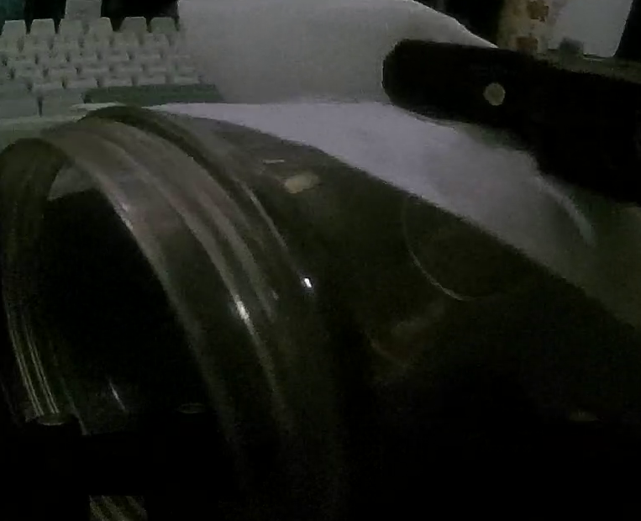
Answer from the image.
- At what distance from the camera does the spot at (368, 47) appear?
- about 16.1 cm
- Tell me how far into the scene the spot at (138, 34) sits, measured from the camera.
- about 36.5 cm
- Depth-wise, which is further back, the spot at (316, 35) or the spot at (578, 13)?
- the spot at (578, 13)
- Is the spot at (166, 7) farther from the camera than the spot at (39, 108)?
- yes
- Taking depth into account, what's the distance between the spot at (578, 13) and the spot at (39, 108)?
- about 73.5 cm
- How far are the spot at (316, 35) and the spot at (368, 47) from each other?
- about 1.6 cm
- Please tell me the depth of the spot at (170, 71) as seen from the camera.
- about 33.2 cm
